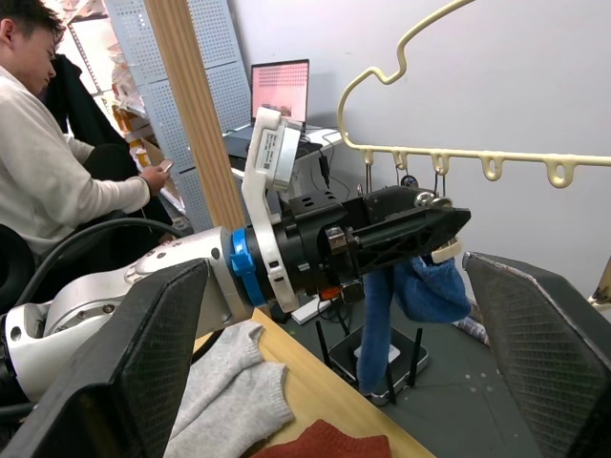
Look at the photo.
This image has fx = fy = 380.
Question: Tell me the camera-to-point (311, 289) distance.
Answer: 0.218 m

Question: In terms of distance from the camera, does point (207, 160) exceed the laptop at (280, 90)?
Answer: no

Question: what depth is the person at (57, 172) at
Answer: 0.873 m

